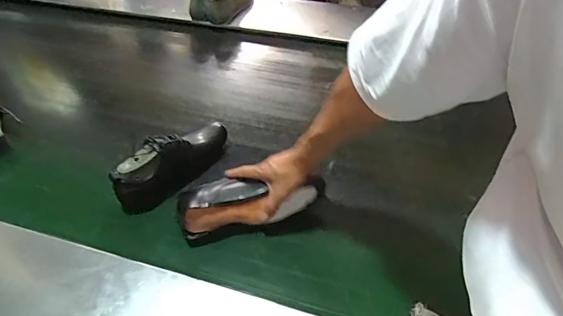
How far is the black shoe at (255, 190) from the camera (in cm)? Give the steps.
Opposite edges: (180, 222), (323, 178)
Real size across the line of sight ~ 27.2 cm
Size in the image = sqrt((323 - 180)**2 + (222 - 178)**2) = 150 px
Focal length ~ 400 px
Depth = focal length * real size / size in the image = 400 * 27.2 / 150 = 72.5 cm
